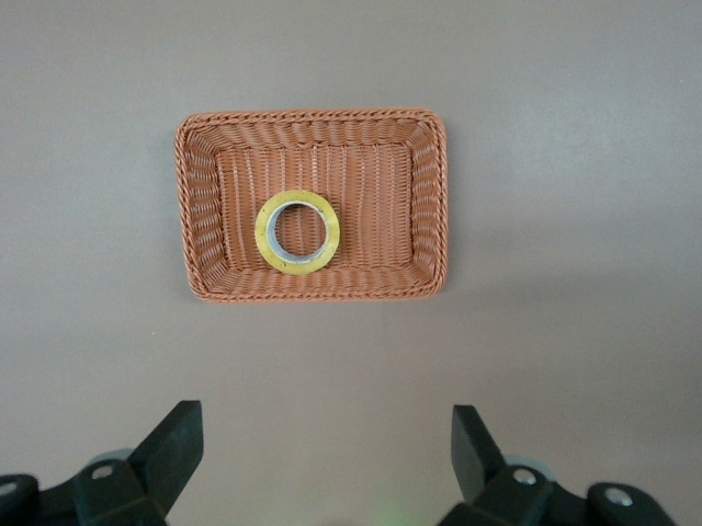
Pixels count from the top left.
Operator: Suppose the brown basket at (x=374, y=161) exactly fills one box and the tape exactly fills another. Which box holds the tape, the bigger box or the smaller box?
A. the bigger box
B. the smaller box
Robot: B.
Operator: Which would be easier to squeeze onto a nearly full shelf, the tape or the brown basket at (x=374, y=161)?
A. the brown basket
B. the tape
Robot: B.
